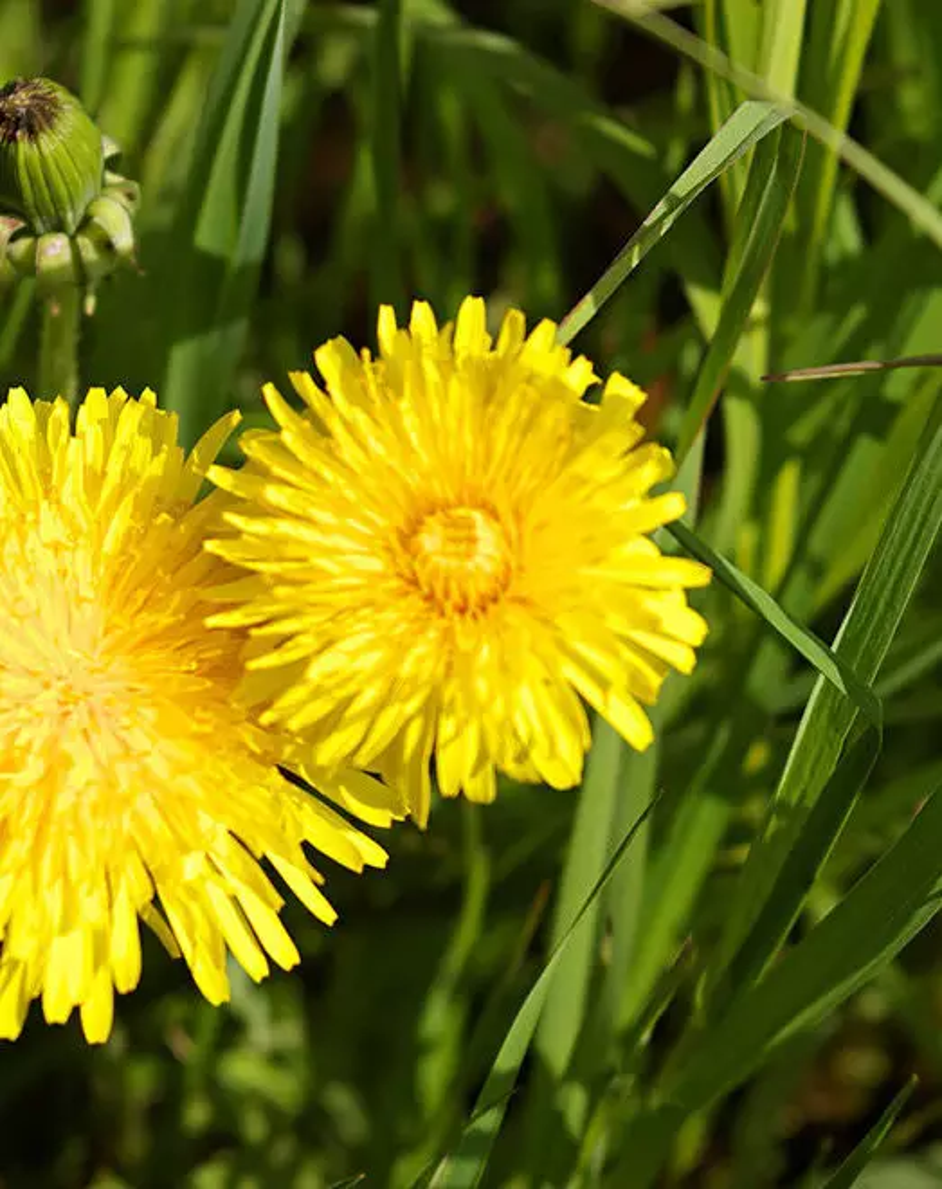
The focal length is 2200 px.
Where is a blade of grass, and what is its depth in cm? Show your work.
Pixel: (579, 950)
Edge pixels: (535, 1173), (604, 723)
Size in pixels = √((604 - 535)² + (1173 - 723)²) = 455 px
Actual size ≈ 4.1 cm
Depth = focal length · actual size / size in pixels = 2200 · 4.1 / 455 = 19.8 cm
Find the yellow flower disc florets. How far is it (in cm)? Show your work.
Pixel: (458, 559)
Edge pixels: (386, 310), (519, 779)
Size in pixels = √((519 - 386)² + (779 - 310)²) = 487 px
Actual size ≈ 3.6 cm
Depth = focal length · actual size / size in pixels = 2200 · 3.6 / 487 = 16.3 cm
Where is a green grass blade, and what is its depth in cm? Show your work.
Pixel: (744, 269)
Edge pixels: (679, 460), (791, 136)
Size in pixels = √((791 - 679)² + (460 - 136)²) = 343 px
Actual size ≈ 2.9 cm
Depth = focal length · actual size / size in pixels = 2200 · 2.9 / 343 = 18.6 cm
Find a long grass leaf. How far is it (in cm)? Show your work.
Pixel: (676, 204)
Edge pixels: (559, 335), (768, 103)
Size in pixels = √((768 - 559)² + (335 - 103)²) = 312 px
Actual size ≈ 2.5 cm
Depth = focal length · actual size / size in pixels = 2200 · 2.5 / 312 = 17.6 cm
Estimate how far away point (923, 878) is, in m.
0.175
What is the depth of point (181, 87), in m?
0.248
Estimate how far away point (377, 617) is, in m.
0.165
